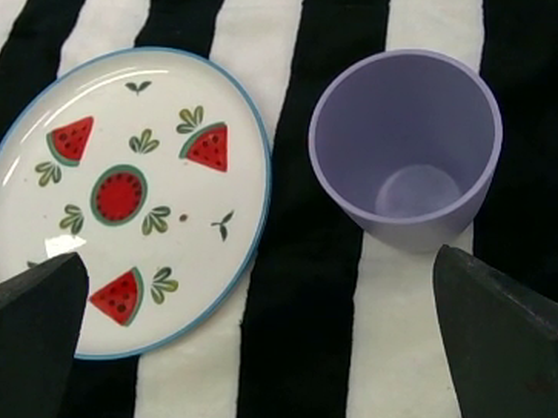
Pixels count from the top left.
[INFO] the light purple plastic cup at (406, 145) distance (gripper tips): 196 mm
